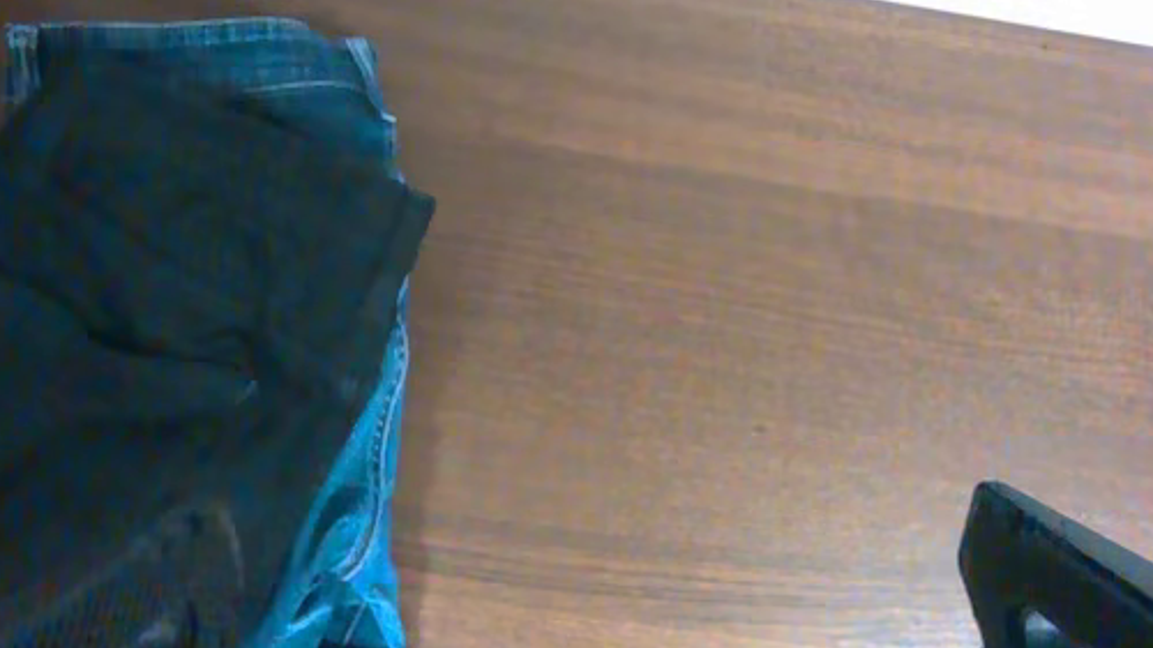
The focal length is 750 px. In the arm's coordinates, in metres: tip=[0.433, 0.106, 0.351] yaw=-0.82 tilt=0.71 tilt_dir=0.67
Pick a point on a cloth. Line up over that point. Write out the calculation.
Cloth: at (100, 395)
Where the gripper would land: (560, 467)
Offset right in the picture ≈ -0.203 m
Offset up in the picture ≈ 0.030 m
Picture right, in the arm's axes = (cos(yaw), sin(yaw)) = (cos(-0.82), sin(-0.82)) = (0.682, -0.731)
Picture up, in the arm's axes = (-sin(yaw), cos(yaw)) = (0.731, 0.682)
Move = offset right × picture right + offset up × picture up = -0.203 × (0.682, -0.731) + 0.030 × (0.731, 0.682) = (-0.117, 0.169) m
Goal = tip + move = (0.433, 0.106) + (-0.117, 0.169) = (0.316, 0.275) m
Distance to move = √((-0.117)² + 0.169²) = 0.206 m
Lined up to begin with (within 0.02 m)? 0.206 ≥ 0.02, so no
